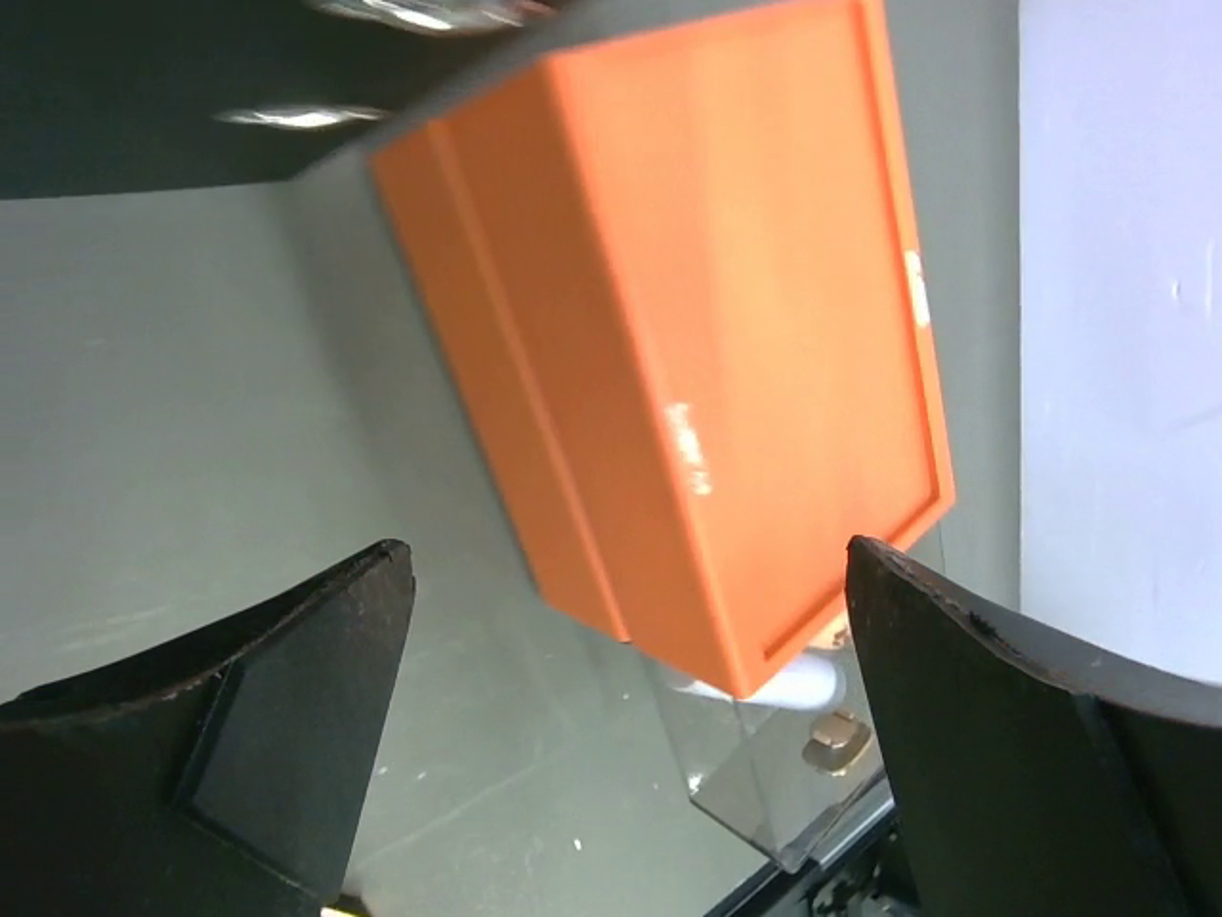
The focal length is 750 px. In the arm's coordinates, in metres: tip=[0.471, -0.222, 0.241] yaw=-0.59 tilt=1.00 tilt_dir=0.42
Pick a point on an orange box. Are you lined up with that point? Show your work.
Orange box: pixel (659, 230)
Where the gripper would land, going straight down: (312, 475)
Error right in the image ≈ 0.066 m
Error up in the image ≈ 0.085 m
Image right, in the arm's axes = (cos(yaw), sin(yaw)) = (cos(-0.59), sin(-0.59)) = (0.831, -0.556)
Image up, in the arm's axes = (-sin(yaw), cos(yaw)) = (0.556, 0.831)
Move = error right × image right + error up × image up = 0.066 × (0.831, -0.556) + 0.085 × (0.556, 0.831) = (0.102, 0.034) m
Target = tip + move = (0.471, -0.222) + (0.102, 0.034) = (0.573, -0.188) m
Distance to move = √(0.102² + 0.034²) = 0.108 m
Lined up (within 0.02 m)? 0.108 ≥ 0.02, so no
